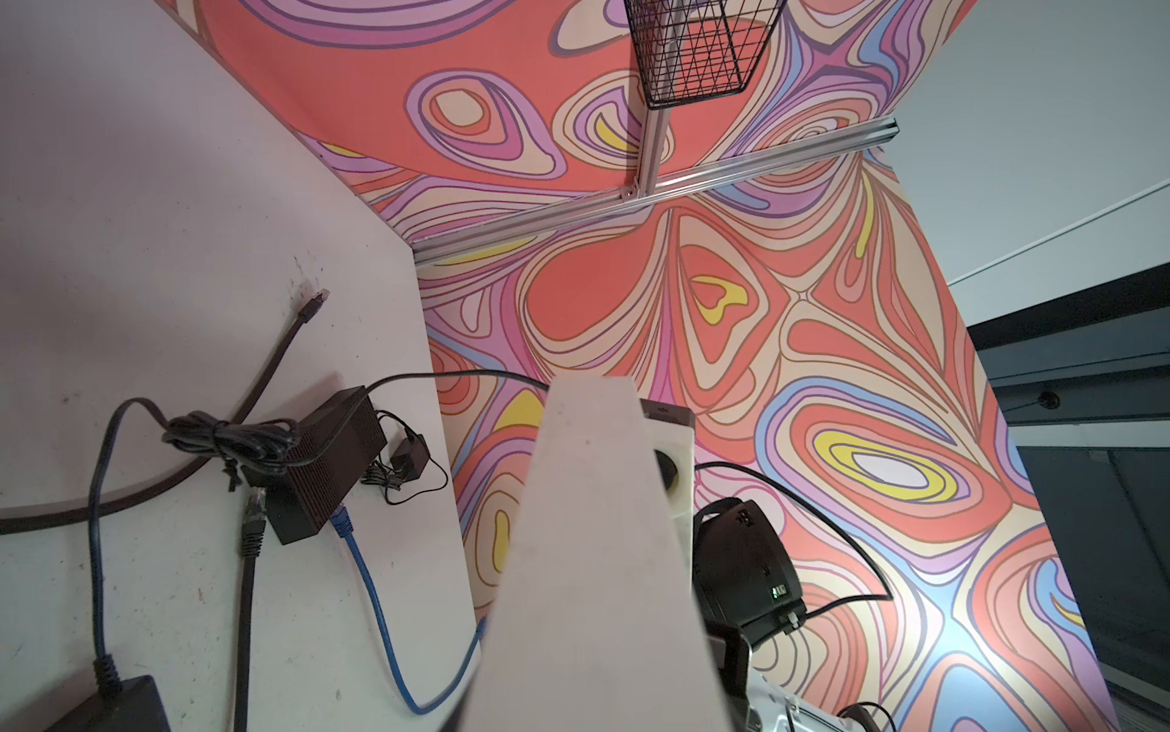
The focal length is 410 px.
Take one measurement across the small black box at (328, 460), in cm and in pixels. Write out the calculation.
Physical size ≈ 12.9 cm
Edges: (266, 510), (377, 422)
Size in the image = √((377 - 266)² + (510 - 422)²) = 142 px
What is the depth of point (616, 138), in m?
0.669
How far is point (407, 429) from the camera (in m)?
0.525
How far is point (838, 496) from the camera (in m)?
0.692
